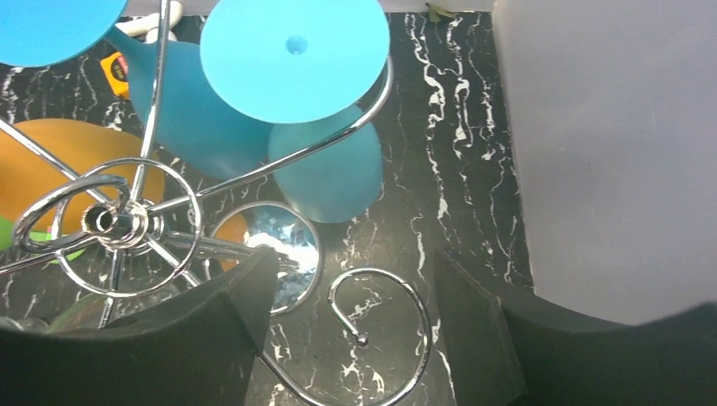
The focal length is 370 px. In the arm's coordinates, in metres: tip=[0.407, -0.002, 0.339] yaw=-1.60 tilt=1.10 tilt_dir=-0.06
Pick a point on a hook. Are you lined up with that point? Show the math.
Hook: at (354, 272)
Where the gripper would land if it went straight down: (334, 277)
Error right in the image ~ 0.026 m
Error up in the image ~ 0.006 m
Image right, in the arm's axes = (cos(yaw), sin(yaw)) = (cos(-1.60), sin(-1.60)) = (-0.029, -1.000)
Image up, in the arm's axes = (-sin(yaw), cos(yaw)) = (1.000, -0.029)
Move = error right * image right + error up * image up = 0.026 * (-0.029, -1.000) + 0.006 * (1.000, -0.029) = (0.005, -0.026) m
Target = tip + move = (0.407, -0.002) + (0.005, -0.026) = (0.412, -0.028) m
Distance to move = sqrt(0.005**2 + (-0.026)**2) = 0.026 m
Lined up (within 0.02 m)? 0.026 >= 0.02, so no
